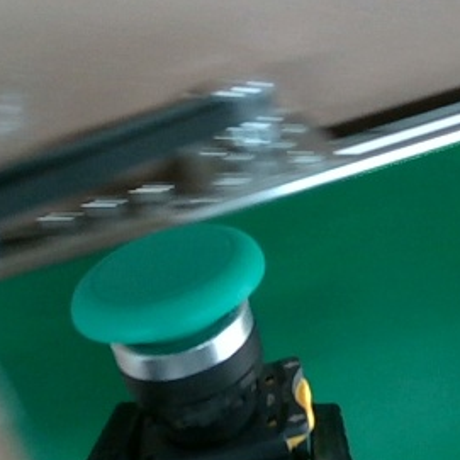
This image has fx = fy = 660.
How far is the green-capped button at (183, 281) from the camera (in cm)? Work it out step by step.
Physical size ≈ 3.8 cm
Endpoints: (71, 315), (261, 258)
Size in the image = √((261 - 71)² + (315 - 258)²) = 198 px
Depth = focal length × physical size / size in the image = 660 × 3.8 / 198 = 12.7 cm
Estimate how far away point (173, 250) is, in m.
0.14
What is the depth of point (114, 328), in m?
0.12
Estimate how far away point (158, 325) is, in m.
0.12
